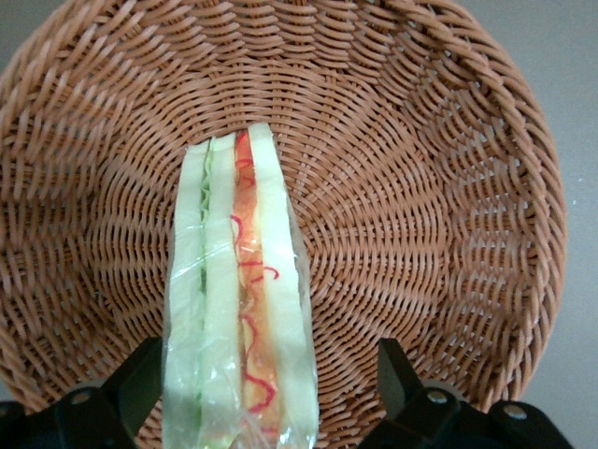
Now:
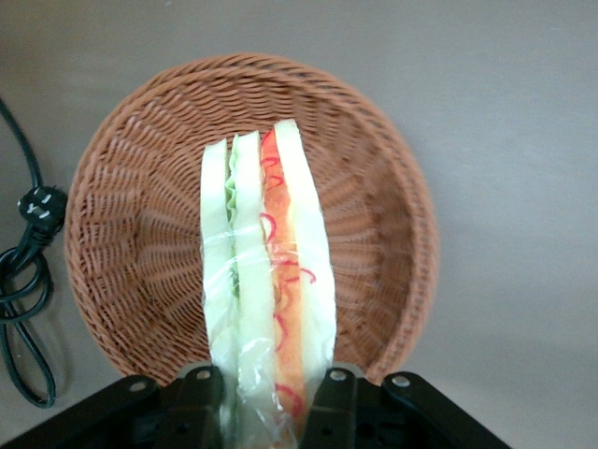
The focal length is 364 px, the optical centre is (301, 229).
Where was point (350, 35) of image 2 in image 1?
out of view
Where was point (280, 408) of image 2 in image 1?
moved
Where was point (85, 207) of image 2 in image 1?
[14, 132]
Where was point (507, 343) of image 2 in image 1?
[563, 430]
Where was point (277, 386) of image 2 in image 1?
moved
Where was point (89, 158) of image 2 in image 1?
[36, 50]
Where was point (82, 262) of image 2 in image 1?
out of view
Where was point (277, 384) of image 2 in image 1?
moved
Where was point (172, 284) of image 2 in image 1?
[135, 280]
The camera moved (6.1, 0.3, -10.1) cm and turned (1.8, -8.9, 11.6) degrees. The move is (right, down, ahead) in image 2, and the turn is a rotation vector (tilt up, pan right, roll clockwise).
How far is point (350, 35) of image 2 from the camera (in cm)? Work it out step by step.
Same point in image 1: out of view, so can't triangulate
Depth: about 29.8 cm
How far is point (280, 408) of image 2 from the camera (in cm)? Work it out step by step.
Same point in image 1: it moved, so can't triangulate
Depth: about 11.6 cm
